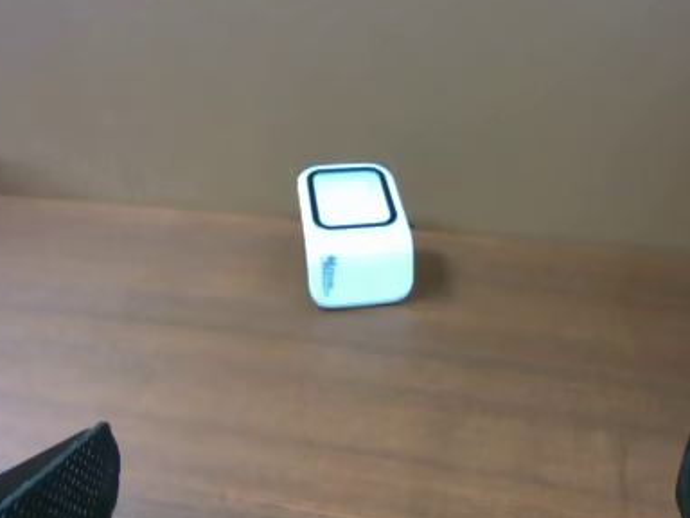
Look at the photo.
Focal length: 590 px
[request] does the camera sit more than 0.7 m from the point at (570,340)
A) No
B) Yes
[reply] A
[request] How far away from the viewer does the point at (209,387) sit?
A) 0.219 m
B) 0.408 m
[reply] B
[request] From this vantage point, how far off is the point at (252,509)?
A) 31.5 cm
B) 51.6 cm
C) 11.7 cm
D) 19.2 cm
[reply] A
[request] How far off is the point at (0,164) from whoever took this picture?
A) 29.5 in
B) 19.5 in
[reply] A
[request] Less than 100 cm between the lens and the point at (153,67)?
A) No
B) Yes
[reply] B
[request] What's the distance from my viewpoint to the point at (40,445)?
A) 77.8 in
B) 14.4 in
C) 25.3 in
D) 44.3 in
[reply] B
